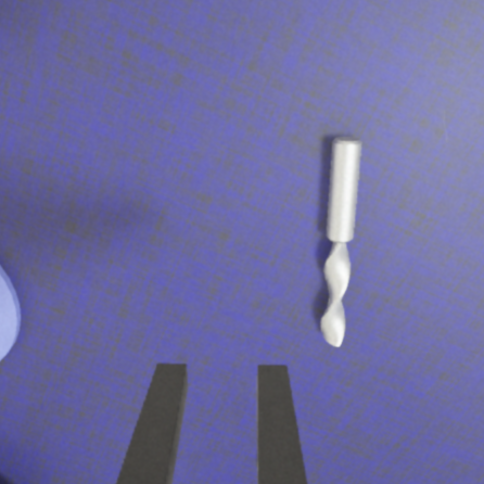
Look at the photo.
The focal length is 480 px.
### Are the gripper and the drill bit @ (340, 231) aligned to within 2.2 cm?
no

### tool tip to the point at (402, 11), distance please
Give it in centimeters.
16.4

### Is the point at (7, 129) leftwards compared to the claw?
yes

